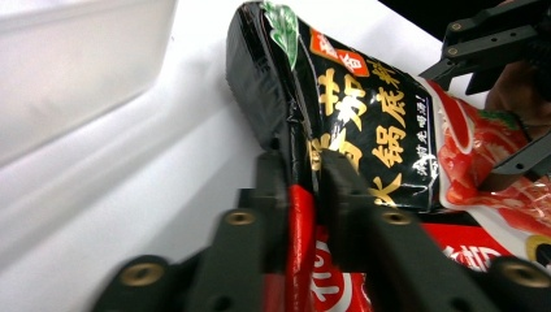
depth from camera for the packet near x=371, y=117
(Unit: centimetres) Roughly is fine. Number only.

11

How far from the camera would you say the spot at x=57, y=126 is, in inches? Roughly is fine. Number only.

4

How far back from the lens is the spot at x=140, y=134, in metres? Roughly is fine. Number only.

0.12

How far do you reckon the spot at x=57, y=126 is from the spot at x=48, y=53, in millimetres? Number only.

33

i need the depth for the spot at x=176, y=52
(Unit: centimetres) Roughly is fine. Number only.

16

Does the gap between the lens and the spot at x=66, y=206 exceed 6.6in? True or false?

false

